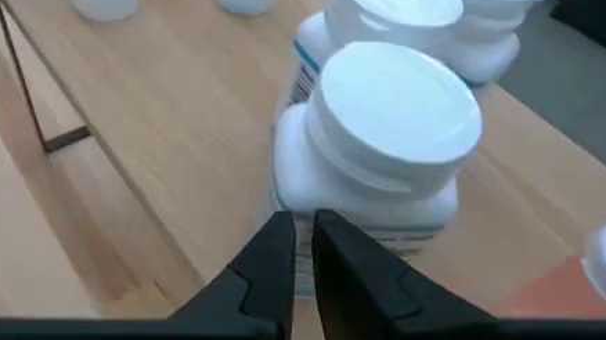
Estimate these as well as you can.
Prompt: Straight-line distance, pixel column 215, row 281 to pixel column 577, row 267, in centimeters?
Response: 10.5

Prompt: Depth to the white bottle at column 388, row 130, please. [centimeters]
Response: 9.9

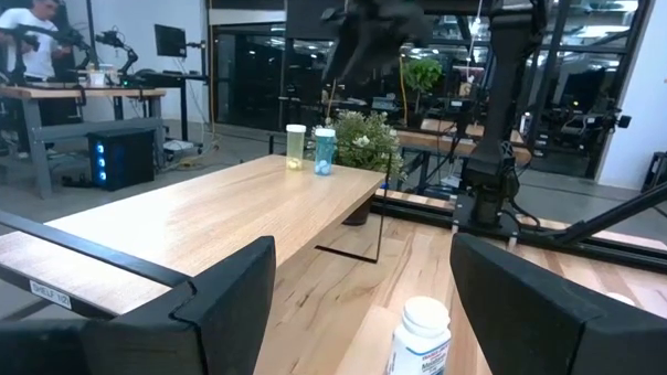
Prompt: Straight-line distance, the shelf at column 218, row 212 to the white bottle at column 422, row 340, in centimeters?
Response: 21.9

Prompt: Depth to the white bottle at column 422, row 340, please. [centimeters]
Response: 31.2

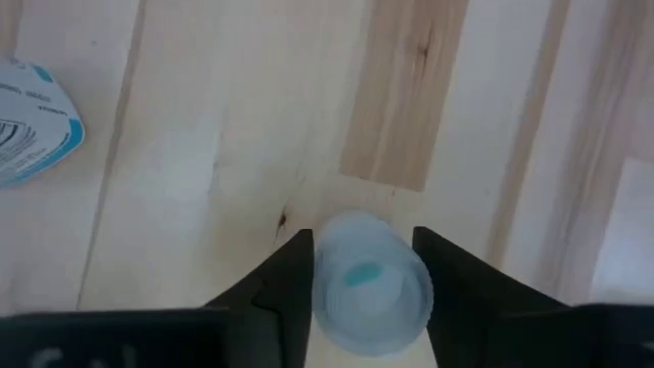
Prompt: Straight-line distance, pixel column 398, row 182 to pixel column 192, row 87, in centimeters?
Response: 9.4

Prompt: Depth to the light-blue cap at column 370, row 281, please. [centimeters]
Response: 8.5

